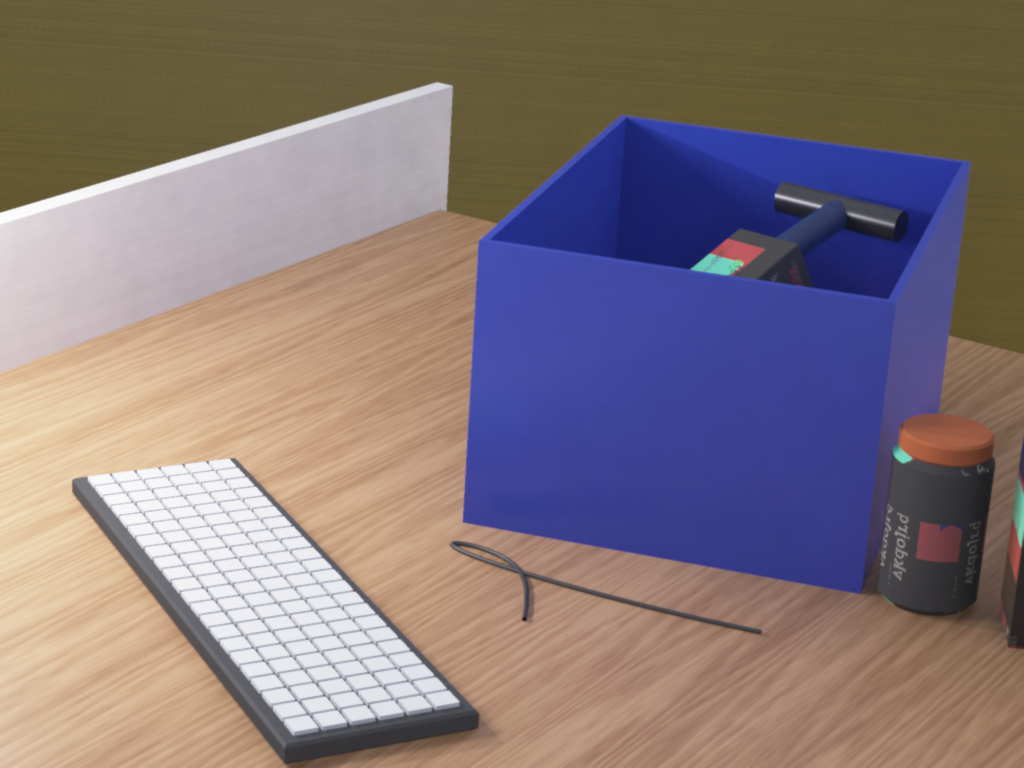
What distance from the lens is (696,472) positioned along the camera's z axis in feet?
5.883

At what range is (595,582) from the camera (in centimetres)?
177.8

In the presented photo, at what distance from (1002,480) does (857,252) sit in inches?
9.51

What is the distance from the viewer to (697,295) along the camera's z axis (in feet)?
5.739

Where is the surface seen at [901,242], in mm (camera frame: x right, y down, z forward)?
(327, -119, 2102)

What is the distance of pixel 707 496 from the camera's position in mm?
1797

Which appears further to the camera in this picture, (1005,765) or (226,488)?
(226,488)

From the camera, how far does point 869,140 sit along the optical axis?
4.255 m

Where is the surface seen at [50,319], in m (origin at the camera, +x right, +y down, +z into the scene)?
(-0.394, -0.055, 2.133)

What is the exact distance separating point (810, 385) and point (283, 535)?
38.8 cm

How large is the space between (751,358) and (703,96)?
99.84 inches

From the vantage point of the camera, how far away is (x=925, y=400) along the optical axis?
201.7 centimetres

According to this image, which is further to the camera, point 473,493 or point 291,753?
point 473,493

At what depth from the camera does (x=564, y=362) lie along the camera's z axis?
179.6cm

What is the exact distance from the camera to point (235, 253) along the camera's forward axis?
233.1 centimetres

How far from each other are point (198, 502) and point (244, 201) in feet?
1.836

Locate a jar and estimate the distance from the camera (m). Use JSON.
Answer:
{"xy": [936, 514], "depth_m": 1.726}

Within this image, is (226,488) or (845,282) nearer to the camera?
(226,488)
